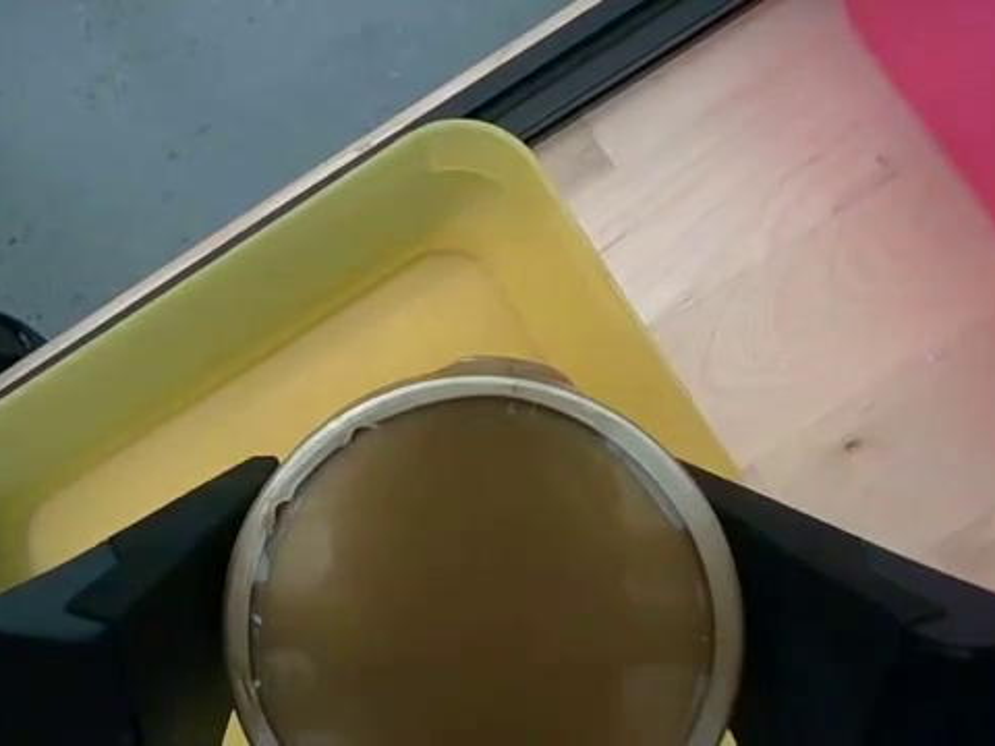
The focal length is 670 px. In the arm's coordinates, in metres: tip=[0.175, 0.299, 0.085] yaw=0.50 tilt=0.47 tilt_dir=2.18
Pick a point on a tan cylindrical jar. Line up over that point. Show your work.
Tan cylindrical jar: at (488, 570)
Where the gripper would land: (461, 496)
Offset right in the picture ≈ 0.001 m
Offset up in the picture ≈ -0.006 m
Picture right, in the arm's axes = (cos(yaw), sin(yaw)) = (cos(0.50), sin(0.50)) = (0.878, 0.479)
Picture up, in the arm's axes = (-sin(yaw), cos(yaw)) = (-0.479, 0.878)
Move = offset right × picture right + offset up × picture up = 0.001 × (0.878, 0.479) + (-0.006) × (-0.479, 0.878) = (0.004, -0.005) m
Target = tip + move = (0.175, 0.299) + (0.004, -0.005) = (0.179, 0.294) m
Length of the move = √(0.004² + (-0.005)²) = 0.006 m
Already lined up (within 0.02 m)? 0.006 < 0.02, so yes
